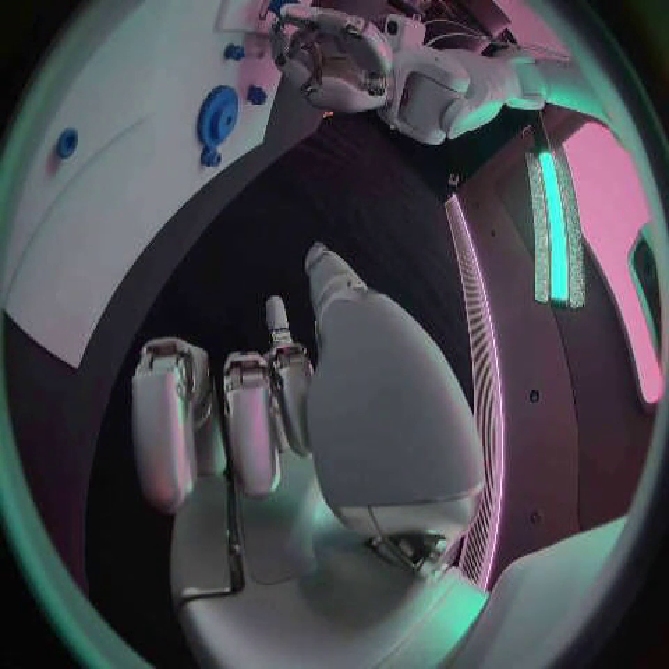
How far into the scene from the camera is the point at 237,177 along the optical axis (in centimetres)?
28.1

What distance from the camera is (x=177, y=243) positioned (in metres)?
0.21

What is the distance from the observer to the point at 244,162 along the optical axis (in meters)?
0.27

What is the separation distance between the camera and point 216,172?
20.1 cm

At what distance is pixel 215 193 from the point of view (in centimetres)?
24.1
